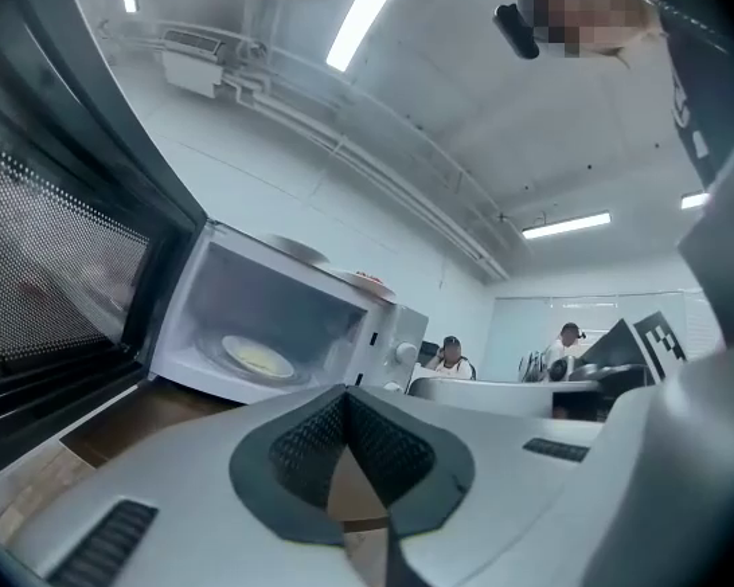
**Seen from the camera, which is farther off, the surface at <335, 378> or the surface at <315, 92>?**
The surface at <315, 92>.

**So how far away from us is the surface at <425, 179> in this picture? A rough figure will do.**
Roughly 2.8 meters.

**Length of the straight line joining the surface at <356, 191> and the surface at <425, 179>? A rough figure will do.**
Roughly 1.1 meters.

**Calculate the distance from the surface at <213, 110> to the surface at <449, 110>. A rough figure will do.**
Roughly 3.1 meters.

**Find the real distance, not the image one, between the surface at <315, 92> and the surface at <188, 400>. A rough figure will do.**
Roughly 3.0 meters.

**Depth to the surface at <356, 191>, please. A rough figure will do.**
Roughly 2.6 meters.

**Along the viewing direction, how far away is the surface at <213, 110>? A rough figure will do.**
Roughly 1.6 meters.

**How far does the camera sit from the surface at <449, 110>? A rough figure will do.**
Roughly 1.9 meters.

